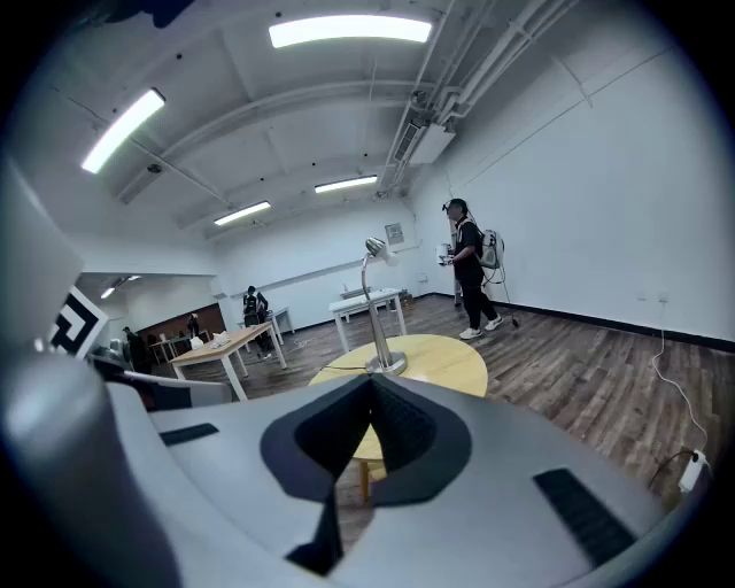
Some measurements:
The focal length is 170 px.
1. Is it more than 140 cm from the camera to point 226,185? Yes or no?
yes
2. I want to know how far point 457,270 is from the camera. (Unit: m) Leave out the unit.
1.839
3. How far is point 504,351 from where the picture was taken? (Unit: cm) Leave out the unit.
138.2
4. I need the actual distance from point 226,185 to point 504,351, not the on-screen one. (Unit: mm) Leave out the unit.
4943
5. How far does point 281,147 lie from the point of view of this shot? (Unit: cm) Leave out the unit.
219.7
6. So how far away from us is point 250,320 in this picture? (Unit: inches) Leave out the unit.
123.6
